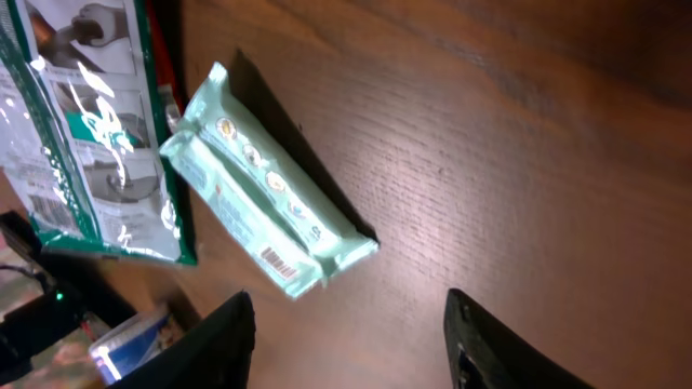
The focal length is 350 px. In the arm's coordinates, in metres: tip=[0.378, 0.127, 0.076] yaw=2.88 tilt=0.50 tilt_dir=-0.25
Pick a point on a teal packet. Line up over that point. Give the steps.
Teal packet: pixel (275, 211)
Spot straight below the gripper: (433, 197)
Gap right in the picture ~ -0.085 m
Gap up in the picture ~ -0.023 m
Picture right, in the arm's axes = (cos(yaw), sin(yaw)) = (cos(2.88), sin(2.88)) = (-0.966, 0.259)
Picture up, in the arm's axes = (-sin(yaw), cos(yaw)) = (-0.259, -0.966)
Move = gap right * picture right + gap up * picture up = -0.085 * (-0.966, 0.259) + (-0.023) * (-0.259, -0.966) = (0.088, 0.000) m
Target = tip + move = (0.378, 0.127) + (0.088, 0.000) = (0.466, 0.127) m
Length of the move = sqrt(0.088**2 + 0.000**2) = 0.088 m
Lined up before the move (within 0.02 m)? 0.088 >= 0.02, so no
